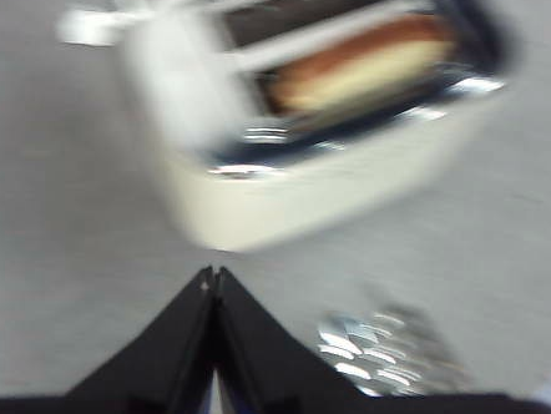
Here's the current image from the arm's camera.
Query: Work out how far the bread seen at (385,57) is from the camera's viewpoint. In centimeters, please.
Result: 35.6 cm
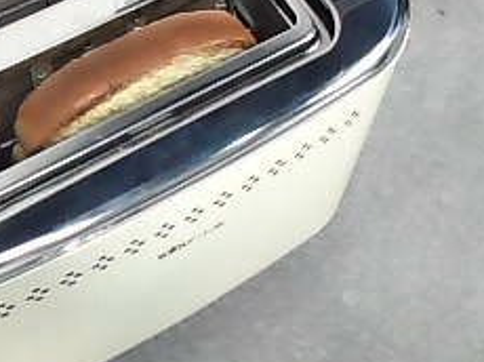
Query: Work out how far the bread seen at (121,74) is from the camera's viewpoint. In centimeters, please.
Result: 33.8 cm
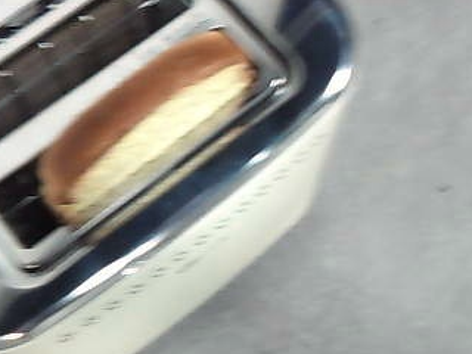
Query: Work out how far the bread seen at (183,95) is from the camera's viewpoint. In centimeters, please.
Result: 29.8 cm
